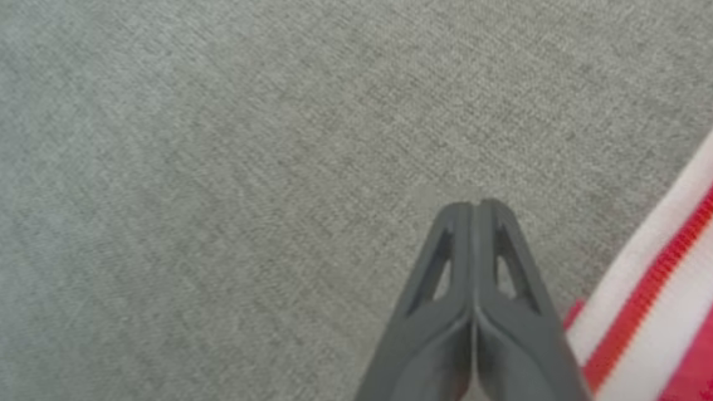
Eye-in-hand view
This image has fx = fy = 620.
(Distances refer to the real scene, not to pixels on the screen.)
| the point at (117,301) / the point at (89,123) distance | 0.05 meters. |
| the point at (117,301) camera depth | 0.15 meters. |
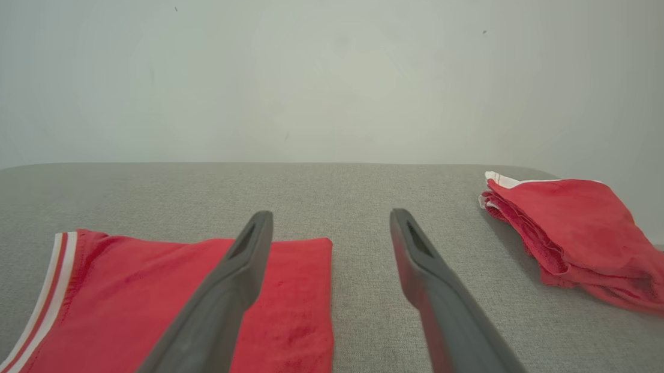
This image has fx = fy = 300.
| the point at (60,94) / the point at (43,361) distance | 0.68 meters. |
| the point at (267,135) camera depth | 0.66 meters. |
